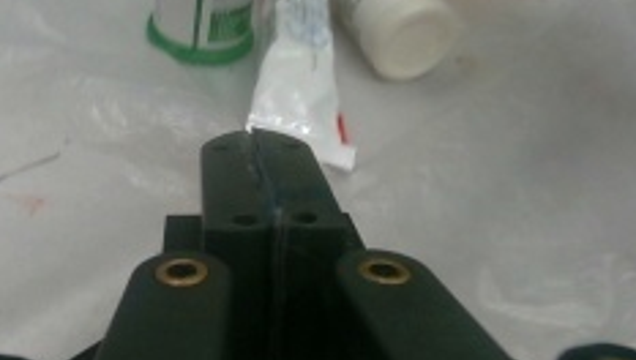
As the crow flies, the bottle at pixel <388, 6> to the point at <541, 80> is 0.07 meters.
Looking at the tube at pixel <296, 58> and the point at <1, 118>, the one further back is the tube at pixel <296, 58>.
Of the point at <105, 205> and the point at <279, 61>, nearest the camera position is the point at <105, 205>.
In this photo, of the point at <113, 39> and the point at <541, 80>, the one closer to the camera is the point at <113, 39>.
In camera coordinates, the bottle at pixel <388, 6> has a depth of 0.22 meters.
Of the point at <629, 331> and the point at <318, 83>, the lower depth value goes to the point at <629, 331>.
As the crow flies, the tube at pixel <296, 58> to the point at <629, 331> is 0.12 meters.
